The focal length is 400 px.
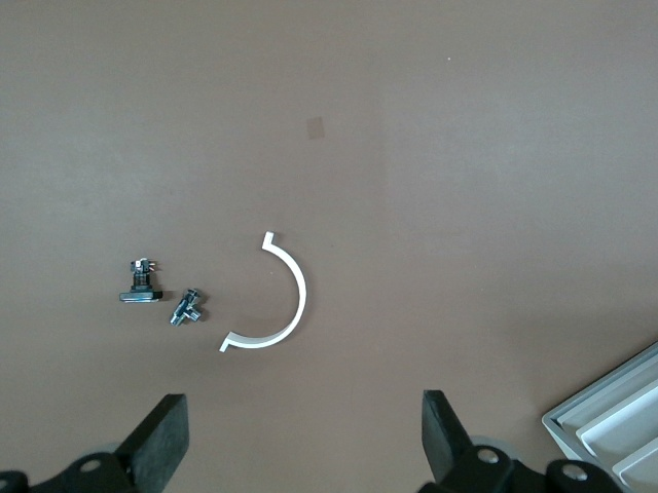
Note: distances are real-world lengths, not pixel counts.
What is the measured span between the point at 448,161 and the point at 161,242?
43.8cm

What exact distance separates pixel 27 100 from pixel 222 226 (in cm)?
33.2

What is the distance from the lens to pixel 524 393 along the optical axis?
0.61 m

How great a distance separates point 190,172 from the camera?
0.58 metres

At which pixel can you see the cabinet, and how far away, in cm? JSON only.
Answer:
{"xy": [607, 421], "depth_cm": 51.9}

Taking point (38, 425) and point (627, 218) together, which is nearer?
point (627, 218)

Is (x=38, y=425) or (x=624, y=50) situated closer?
(x=624, y=50)

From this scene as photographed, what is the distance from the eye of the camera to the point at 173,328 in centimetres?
60.3

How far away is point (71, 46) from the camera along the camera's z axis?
56.1 centimetres

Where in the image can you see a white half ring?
(301, 291)

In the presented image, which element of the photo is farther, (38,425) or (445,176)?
(38,425)

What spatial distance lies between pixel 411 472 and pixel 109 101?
726 mm

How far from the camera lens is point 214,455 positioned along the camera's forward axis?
2.052ft

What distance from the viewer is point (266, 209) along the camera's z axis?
584mm

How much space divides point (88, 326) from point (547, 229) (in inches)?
27.77

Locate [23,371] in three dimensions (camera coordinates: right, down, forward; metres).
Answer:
(-0.478, 0.186, 0.611)

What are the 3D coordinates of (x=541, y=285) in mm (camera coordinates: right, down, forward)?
(314, 51, 595)

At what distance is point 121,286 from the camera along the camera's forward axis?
597 millimetres

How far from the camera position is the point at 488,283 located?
0.59 meters
